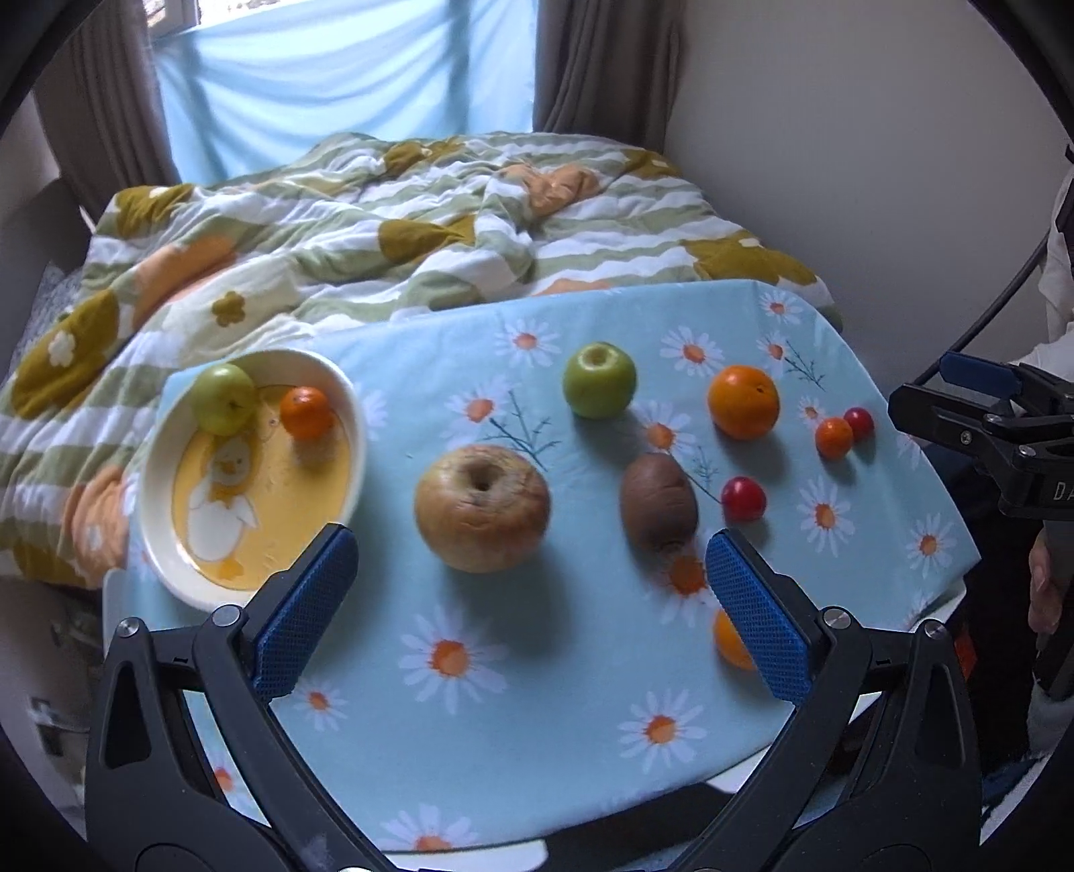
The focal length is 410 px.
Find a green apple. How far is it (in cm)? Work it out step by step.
Pixel: (598, 376)
Opposite edges: (599, 342), (599, 418)
Apparent size = 418 - 342 = 76 px
True size ≈ 5.2 cm
Depth = focal length · true size / apparent size = 410 · 5.2 / 76 = 28.1 cm
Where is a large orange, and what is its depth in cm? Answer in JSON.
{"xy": [744, 398], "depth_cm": 26.7}
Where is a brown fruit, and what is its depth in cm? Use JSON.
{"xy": [658, 504], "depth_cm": 22.8}
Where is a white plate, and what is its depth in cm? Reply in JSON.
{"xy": [296, 367], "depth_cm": 27.6}
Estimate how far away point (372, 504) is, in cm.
25.1
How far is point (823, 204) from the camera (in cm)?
67.0
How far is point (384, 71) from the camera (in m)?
0.951
